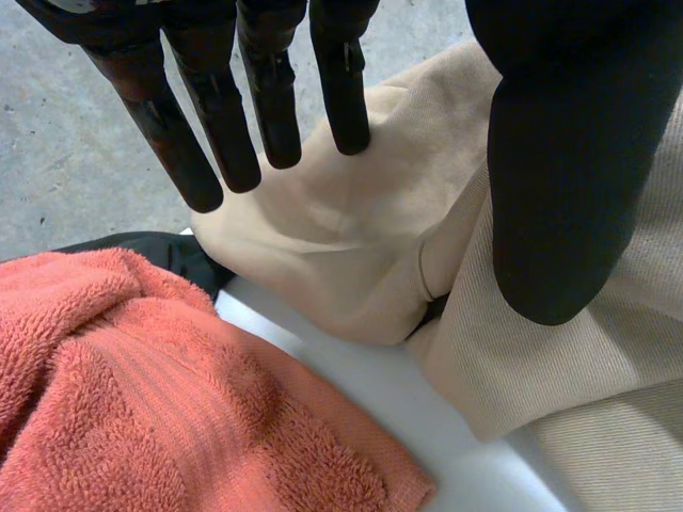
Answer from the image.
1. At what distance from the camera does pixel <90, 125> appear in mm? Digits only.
482
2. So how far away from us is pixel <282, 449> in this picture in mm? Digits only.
167
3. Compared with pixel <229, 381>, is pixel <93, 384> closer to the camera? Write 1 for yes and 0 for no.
1
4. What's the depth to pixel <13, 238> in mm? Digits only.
465
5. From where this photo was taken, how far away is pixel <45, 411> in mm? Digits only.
140
